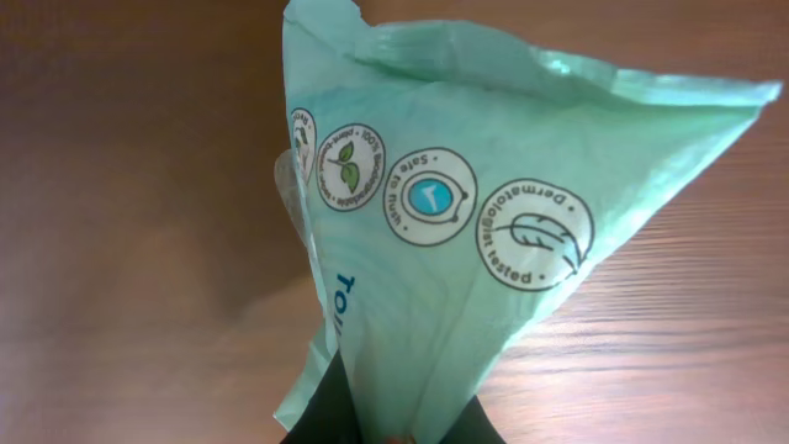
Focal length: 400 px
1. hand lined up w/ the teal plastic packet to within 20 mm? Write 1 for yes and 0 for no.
0
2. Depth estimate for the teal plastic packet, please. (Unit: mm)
79 mm
